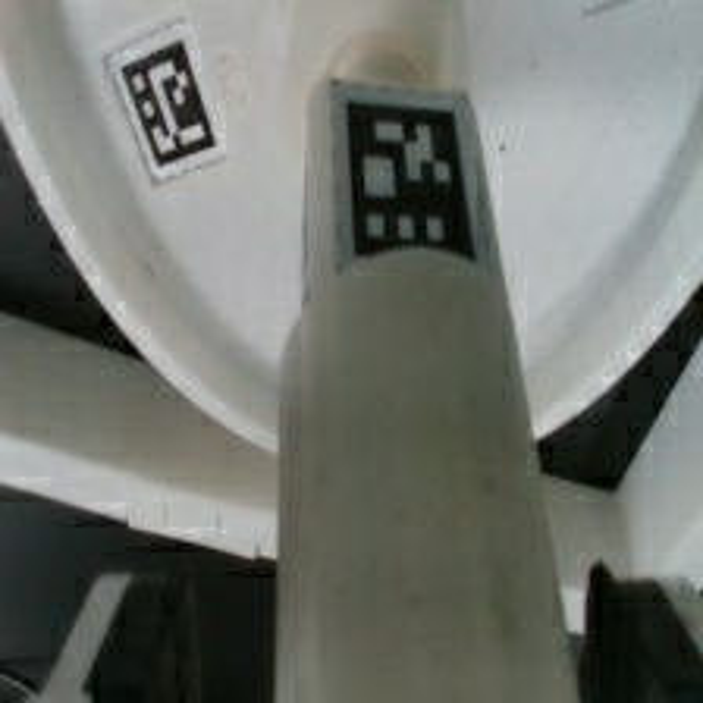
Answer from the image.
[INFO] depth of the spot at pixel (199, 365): 17.6 centimeters.
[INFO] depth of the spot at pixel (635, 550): 20.0 centimeters.
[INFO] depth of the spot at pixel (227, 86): 14.0 centimeters.
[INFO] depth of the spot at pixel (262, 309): 17.6 centimeters.
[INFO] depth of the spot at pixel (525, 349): 17.7 centimeters.
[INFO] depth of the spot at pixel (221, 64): 13.7 centimeters.
